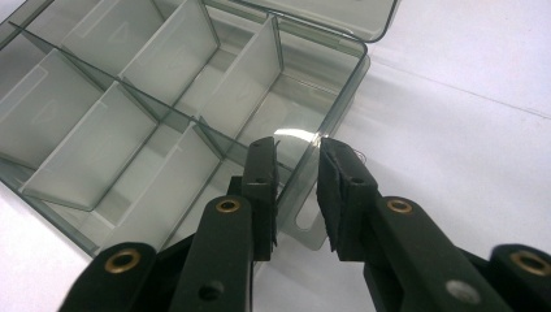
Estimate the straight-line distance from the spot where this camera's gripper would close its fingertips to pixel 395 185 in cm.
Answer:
5.7

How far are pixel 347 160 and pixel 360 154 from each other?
66 mm

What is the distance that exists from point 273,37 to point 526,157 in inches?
5.38

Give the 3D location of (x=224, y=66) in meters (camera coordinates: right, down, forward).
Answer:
(-0.032, -0.056, 0.179)

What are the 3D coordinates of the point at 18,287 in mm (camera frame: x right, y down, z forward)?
(-132, 68, 145)

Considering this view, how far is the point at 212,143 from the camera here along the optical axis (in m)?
0.134

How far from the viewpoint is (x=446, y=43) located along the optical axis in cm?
16.5

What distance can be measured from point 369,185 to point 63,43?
0.170 m

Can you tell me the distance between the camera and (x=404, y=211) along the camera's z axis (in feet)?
0.222

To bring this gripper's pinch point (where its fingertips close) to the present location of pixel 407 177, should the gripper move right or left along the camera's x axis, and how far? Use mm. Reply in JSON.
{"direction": "right", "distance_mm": 56}

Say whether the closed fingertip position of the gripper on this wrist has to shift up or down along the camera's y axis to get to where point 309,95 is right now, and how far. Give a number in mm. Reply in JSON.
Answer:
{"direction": "up", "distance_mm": 41}

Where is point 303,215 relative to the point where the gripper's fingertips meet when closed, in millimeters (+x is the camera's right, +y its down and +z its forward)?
(5, 22, 26)

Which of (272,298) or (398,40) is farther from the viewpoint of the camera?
(398,40)

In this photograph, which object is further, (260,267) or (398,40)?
(398,40)

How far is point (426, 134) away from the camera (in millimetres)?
146

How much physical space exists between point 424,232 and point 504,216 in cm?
9.9

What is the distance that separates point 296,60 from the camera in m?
0.171

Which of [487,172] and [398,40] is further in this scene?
[398,40]

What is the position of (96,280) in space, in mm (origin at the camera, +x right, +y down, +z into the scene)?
(-32, 23, 51)

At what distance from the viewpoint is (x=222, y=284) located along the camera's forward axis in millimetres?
47

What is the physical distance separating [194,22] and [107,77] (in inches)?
2.17

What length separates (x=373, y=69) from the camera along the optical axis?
165 millimetres

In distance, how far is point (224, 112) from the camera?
0.136 m

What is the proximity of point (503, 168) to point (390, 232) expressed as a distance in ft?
0.370

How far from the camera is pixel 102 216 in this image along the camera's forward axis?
0.500 ft
